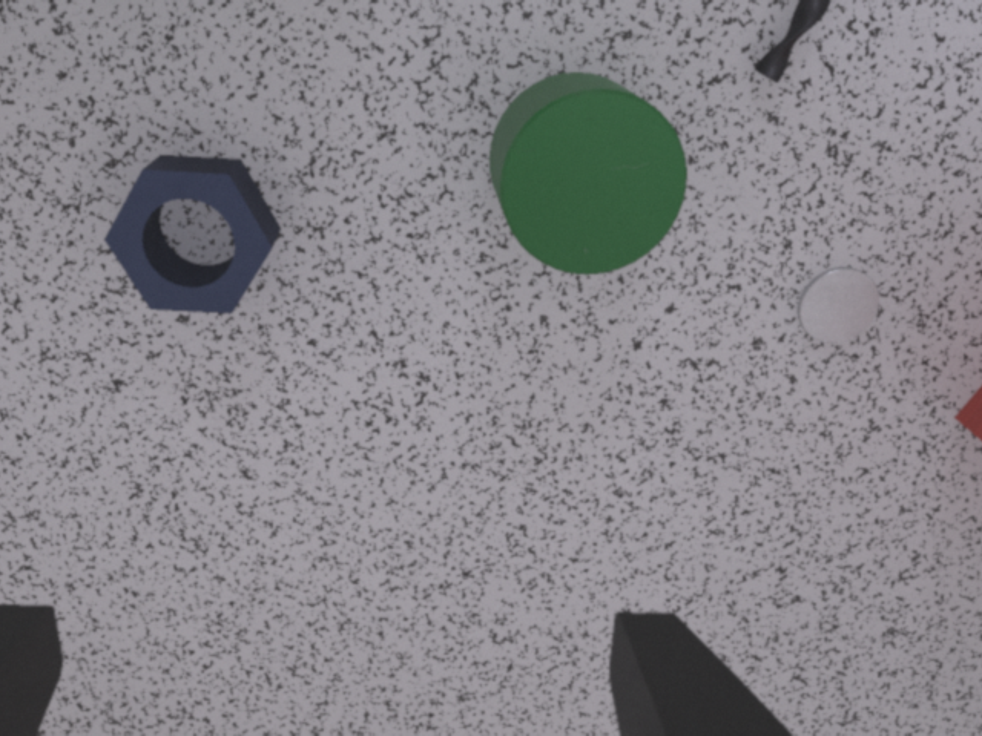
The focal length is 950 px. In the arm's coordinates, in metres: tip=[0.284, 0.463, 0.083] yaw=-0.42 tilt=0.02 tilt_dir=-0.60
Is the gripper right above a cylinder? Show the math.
Cylinder: pixel (586, 174)
Where the gripper would land: (373, 275)
Error right in the image ≈ 0.045 m
Error up in the image ≈ 0.032 m
Image right, in the arm's axes = (cos(yaw), sin(yaw)) = (cos(-0.42), sin(-0.42)) = (0.913, -0.408)
Image up, in the arm's axes = (-sin(yaw), cos(yaw)) = (0.408, 0.913)
Move = error right · image right + error up · image up = 0.045 · (0.913, -0.408) + 0.032 · (0.408, 0.913) = (0.054, 0.011) m
Goal = tip + move = (0.284, 0.463) + (0.054, 0.011) = (0.338, 0.474) m
Length of the move = √(0.054² + 0.011²) = 0.055 m
Lined up (within 0.02 m)? 0.055 ≥ 0.02, so no
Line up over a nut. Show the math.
Nut: pixel (174, 272)
Where the gripper would land: (373, 275)
Error right in the image ≈ -0.045 m
Error up in the image ≈ 0.004 m
Image right, in the arm's axes = (cos(yaw), sin(yaw)) = (cos(-0.42), sin(-0.42)) = (0.913, -0.408)
Image up, in the arm's axes = (-sin(yaw), cos(yaw)) = (0.408, 0.913)
Move = error right · image right + error up · image up = -0.045 · (0.913, -0.408) + 0.004 · (0.408, 0.913) = (-0.039, 0.022) m
Goal = tip + move = (0.284, 0.463) + (-0.039, 0.022) = (0.245, 0.485) m
Length of the move = √((-0.039)² + 0.022²) = 0.045 m
Lined up already (within 0.02 m)? 0.045 ≥ 0.02, so no
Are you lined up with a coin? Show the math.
Coin: pixel (838, 304)
Where the gripper would land: (373, 275)
Error right in the image ≈ 0.115 m
Error up in the image ≈ -0.005 m
Image right, in the arm's axes = (cos(yaw), sin(yaw)) = (cos(-0.42), sin(-0.42)) = (0.913, -0.408)
Image up, in the arm's axes = (-sin(yaw), cos(yaw)) = (0.408, 0.913)
Move = error right · image right + error up · image up = 0.115 · (0.913, -0.408) + (-0.005) · (0.408, 0.913) = (0.103, -0.051) m
Goal = tip + move = (0.284, 0.463) + (0.103, -0.051) = (0.387, 0.412) m
Length of the move = √(0.103² + (-0.051)²) = 0.115 m
Lined up (within 0.02 m)? 0.115 ≥ 0.02, so no
